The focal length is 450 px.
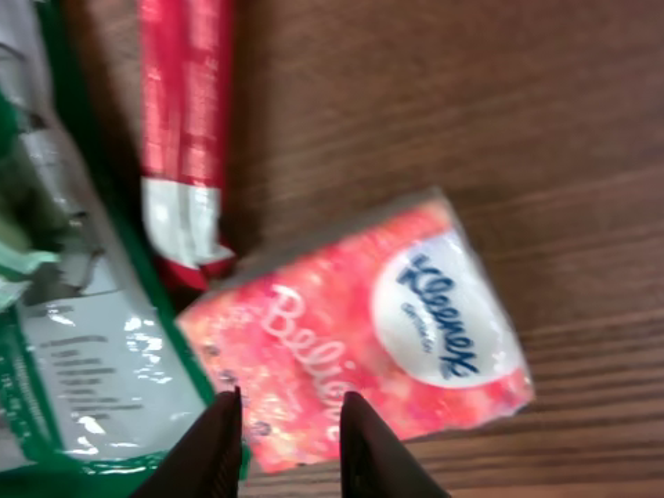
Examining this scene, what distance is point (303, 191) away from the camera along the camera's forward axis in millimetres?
127

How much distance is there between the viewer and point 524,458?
13.7cm

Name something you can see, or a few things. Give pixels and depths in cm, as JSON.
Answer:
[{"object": "tissue pack", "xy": [378, 347], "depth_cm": 10.5}, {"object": "red stick", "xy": [186, 126], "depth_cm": 11.2}]

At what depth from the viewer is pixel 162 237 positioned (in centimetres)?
12.3

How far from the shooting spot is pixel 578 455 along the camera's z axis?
0.134 m

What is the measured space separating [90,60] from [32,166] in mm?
37

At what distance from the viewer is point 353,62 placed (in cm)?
11.6

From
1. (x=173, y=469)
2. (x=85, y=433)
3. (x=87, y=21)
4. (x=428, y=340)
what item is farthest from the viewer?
(x=85, y=433)

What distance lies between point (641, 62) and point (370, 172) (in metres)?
0.064

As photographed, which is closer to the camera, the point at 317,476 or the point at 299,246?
the point at 299,246

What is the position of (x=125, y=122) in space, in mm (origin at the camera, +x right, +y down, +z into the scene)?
(-62, -38, 130)

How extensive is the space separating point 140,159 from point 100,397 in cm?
7.9

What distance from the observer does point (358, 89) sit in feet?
0.385

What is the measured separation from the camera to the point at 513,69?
0.110m

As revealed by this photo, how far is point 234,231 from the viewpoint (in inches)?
5.26

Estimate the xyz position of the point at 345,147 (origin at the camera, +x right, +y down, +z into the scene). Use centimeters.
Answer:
(0.3, -2.7, 12.2)

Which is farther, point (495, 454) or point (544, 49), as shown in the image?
point (495, 454)
